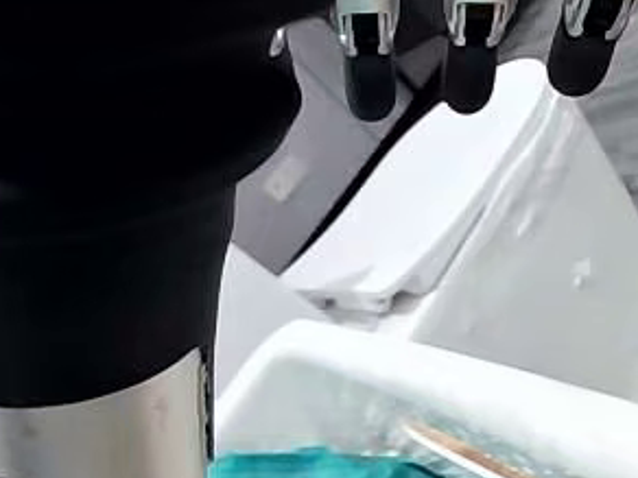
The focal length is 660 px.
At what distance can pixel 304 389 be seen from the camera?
0.357m

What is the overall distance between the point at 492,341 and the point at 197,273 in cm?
75.7

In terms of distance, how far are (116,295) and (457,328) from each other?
0.729 m

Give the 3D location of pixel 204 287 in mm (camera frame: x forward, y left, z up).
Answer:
(67, 11, -5)

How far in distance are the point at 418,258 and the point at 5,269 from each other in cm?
73.7

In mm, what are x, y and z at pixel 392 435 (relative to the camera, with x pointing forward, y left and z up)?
(327, -37, -99)

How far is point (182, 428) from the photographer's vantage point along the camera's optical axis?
0.235 feet

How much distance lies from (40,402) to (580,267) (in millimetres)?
874

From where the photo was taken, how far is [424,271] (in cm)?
78.1

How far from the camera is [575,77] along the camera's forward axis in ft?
0.507

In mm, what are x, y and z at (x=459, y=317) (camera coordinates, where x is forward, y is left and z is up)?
(762, -167, -93)

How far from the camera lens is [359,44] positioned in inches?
5.94

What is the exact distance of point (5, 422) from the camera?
6.4cm

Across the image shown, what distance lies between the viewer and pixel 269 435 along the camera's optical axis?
14.34 inches

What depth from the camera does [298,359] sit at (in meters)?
0.353

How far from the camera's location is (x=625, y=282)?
0.885 m

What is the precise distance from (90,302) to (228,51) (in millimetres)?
25
